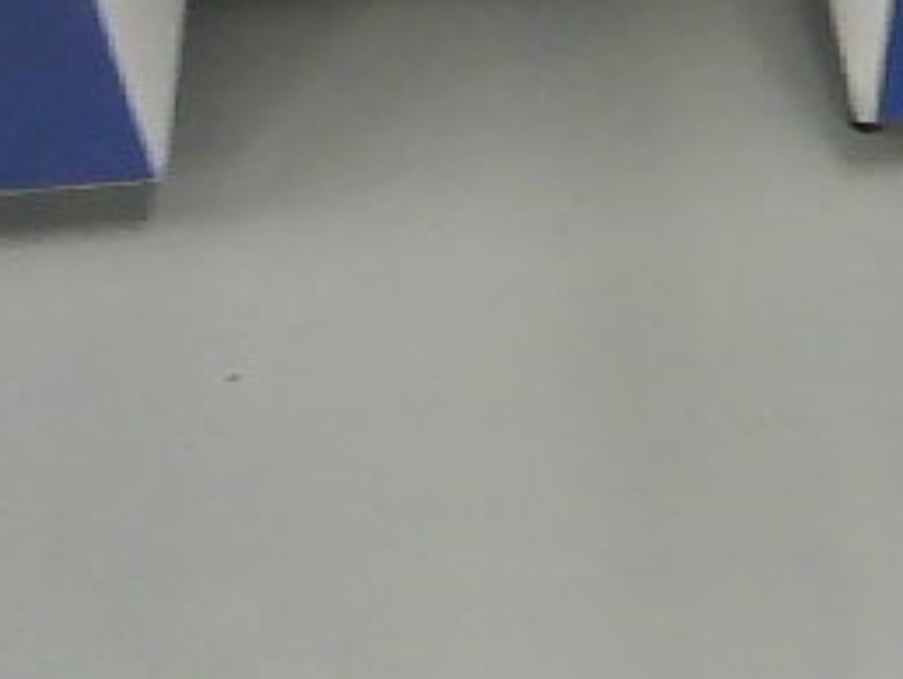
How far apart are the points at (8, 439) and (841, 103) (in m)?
0.86
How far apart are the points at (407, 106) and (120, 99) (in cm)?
32.9
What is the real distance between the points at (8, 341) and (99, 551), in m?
0.26
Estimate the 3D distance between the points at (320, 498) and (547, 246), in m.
0.33
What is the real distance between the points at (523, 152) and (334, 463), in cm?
39.3
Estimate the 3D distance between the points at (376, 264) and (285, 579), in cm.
33.5
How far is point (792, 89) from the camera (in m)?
1.80
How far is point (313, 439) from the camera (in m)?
1.52
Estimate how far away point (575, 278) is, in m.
1.63
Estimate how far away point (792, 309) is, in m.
1.61
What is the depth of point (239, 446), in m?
1.51
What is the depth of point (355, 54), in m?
1.82
